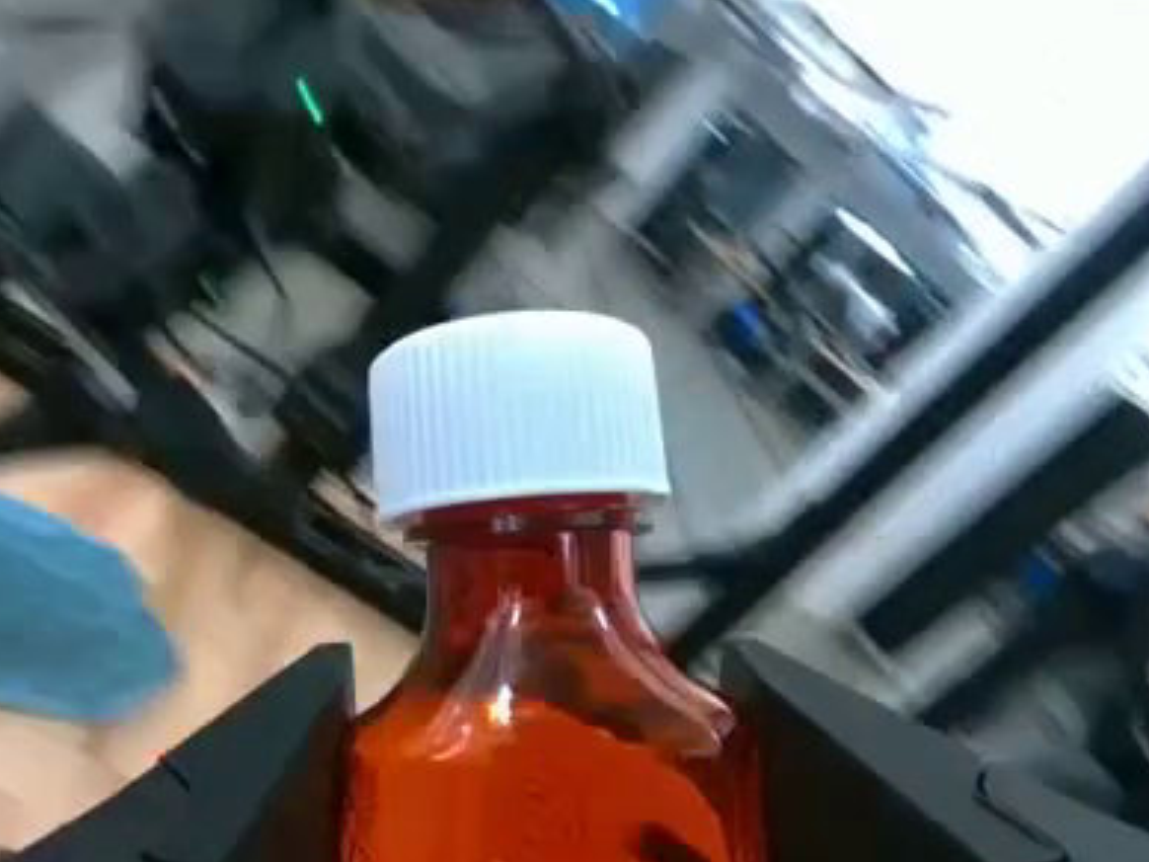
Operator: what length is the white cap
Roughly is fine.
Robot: about 1 inch
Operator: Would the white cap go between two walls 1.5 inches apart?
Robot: yes
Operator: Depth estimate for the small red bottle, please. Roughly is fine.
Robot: about 3 inches
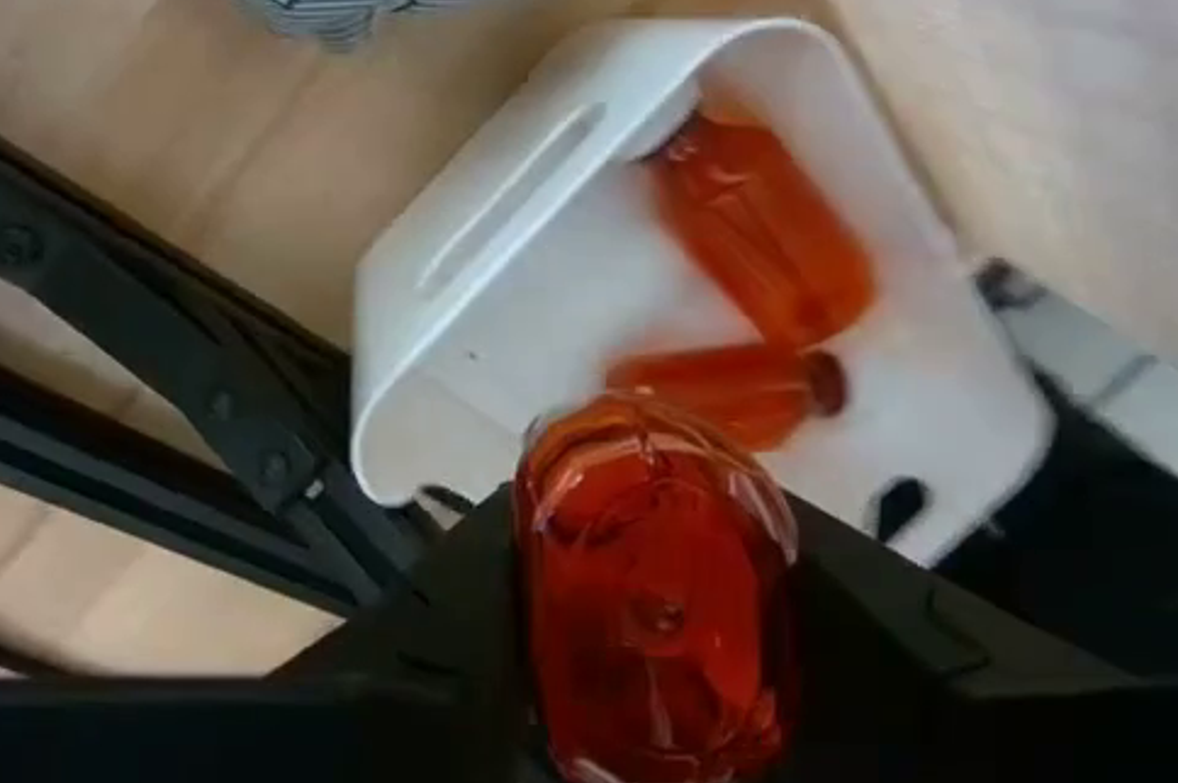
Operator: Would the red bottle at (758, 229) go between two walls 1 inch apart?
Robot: no
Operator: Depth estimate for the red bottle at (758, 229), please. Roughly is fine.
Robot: about 10 inches
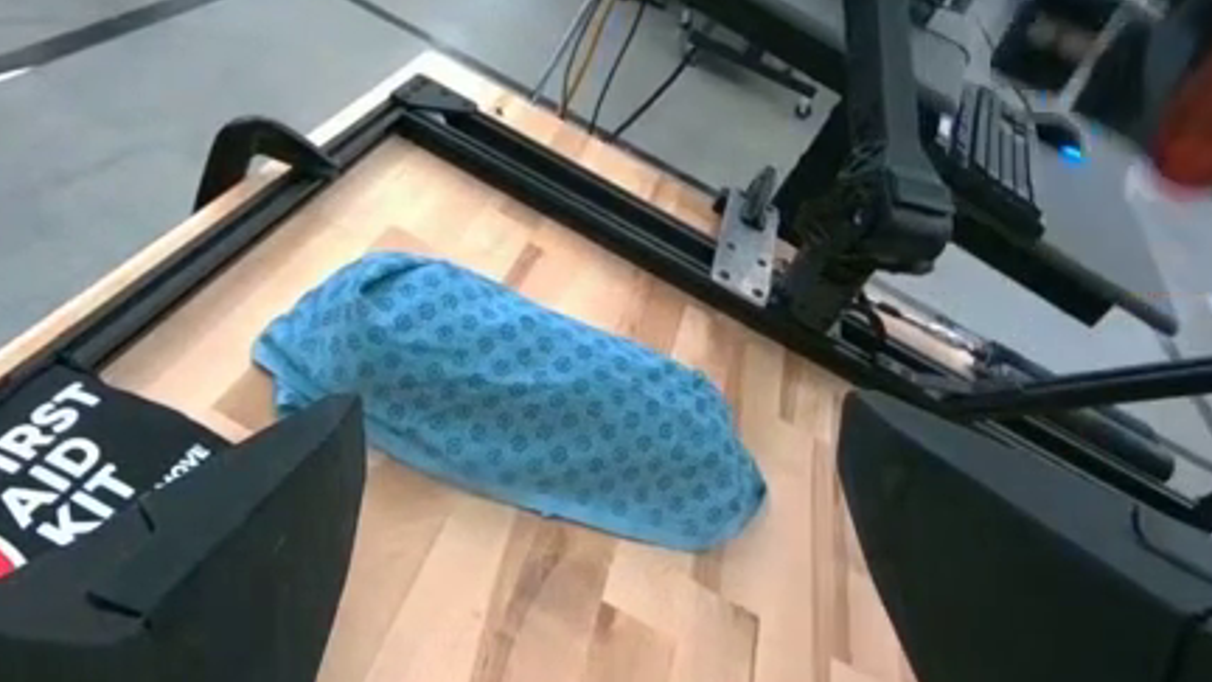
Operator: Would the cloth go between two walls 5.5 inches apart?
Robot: yes
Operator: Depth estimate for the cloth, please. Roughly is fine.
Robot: about 19 inches
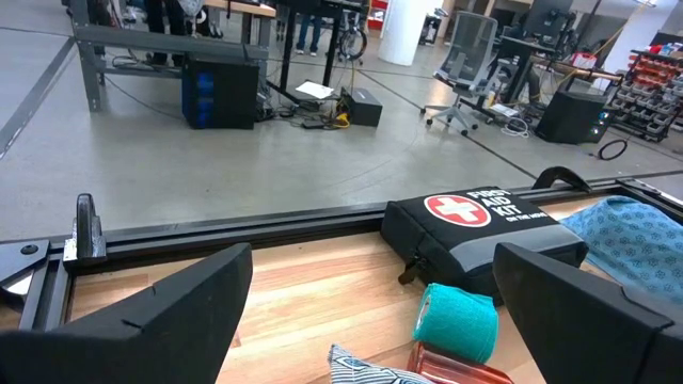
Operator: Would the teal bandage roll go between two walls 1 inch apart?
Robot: no
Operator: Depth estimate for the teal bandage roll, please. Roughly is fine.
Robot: about 10 inches
